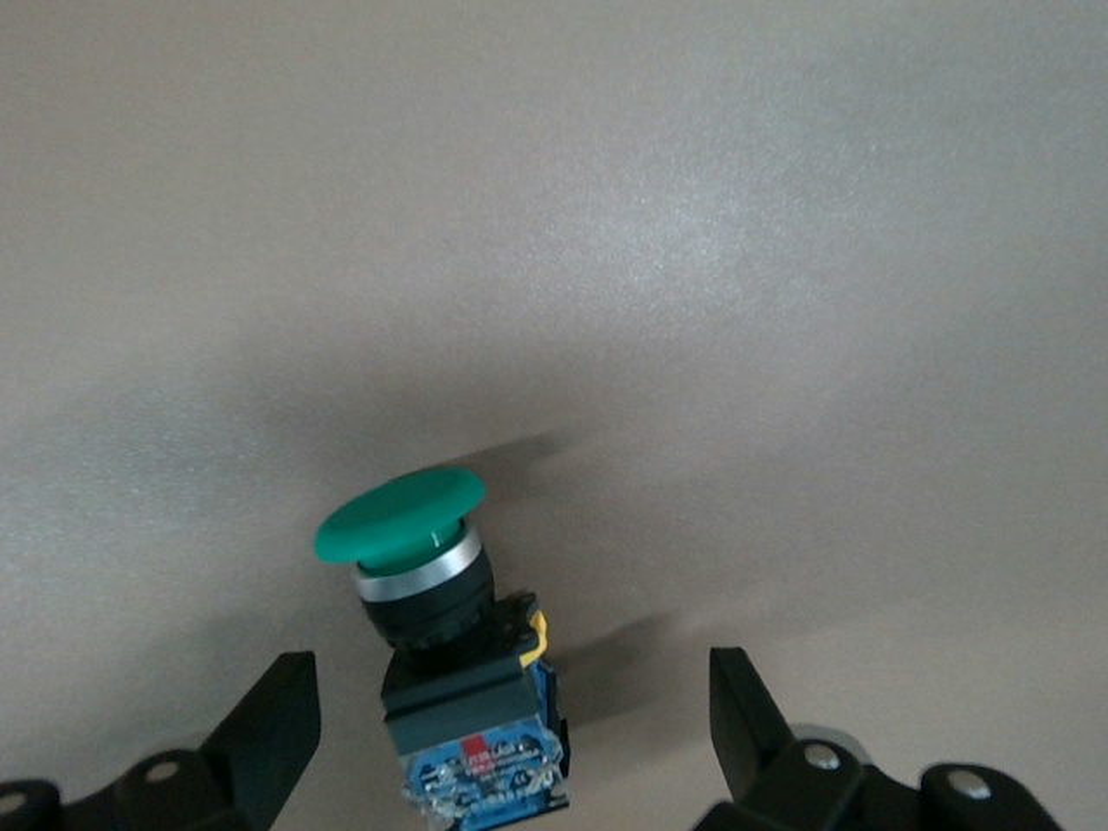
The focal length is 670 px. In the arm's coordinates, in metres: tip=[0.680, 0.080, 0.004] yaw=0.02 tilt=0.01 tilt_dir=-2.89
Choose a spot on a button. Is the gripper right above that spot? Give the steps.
Button: pixel (440, 650)
Going straight down, the gripper lands at: (513, 662)
Gap right in the picture ~ -0.016 m
Gap up in the picture ~ 0.011 m
Picture right, in the arm's axes = (cos(yaw), sin(yaw)) = (cos(0.02), sin(0.02)) = (1.000, 0.020)
Picture up, in the arm's axes = (-sin(yaw), cos(yaw)) = (-0.020, 1.000)
Move = gap right * picture right + gap up * picture up = -0.016 * (1.000, 0.020) + 0.011 * (-0.020, 1.000) = (-0.016, 0.011) m
Goal = tip + move = (0.680, 0.080) + (-0.016, 0.011) = (0.664, 0.091) m
Distance to move = sqrt((-0.016)**2 + 0.011**2) = 0.019 m
Lined up (within 0.02 m)? 0.019 < 0.02, so yes
